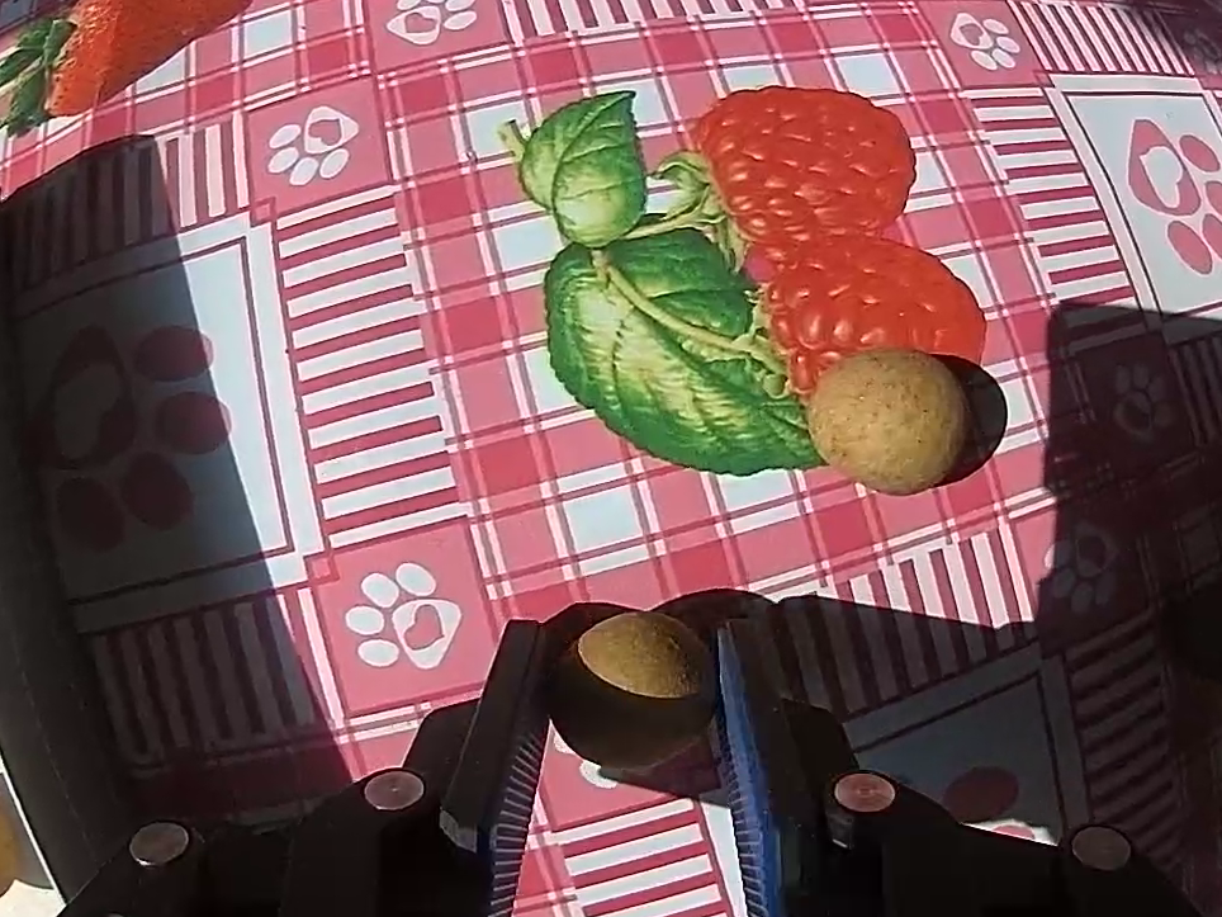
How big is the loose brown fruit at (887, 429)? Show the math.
True size ≈ 2.3 cm
Opposite edges: (887, 349), (887, 494)
Size in pixels = 494 − 349 = 145 px
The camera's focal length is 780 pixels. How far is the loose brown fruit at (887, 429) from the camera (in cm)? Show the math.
Distance = focal length × true size ÷ size in pixels = 780 × 2.3 ÷ 145 = 12.4 cm
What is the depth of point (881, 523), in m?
0.136
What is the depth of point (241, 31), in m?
0.144
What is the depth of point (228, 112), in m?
0.140
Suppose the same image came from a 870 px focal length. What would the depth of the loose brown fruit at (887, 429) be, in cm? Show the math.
Distance = focal length × true size ÷ size in pixels = 870 × 2.3 ÷ 145 = 13.8 cm
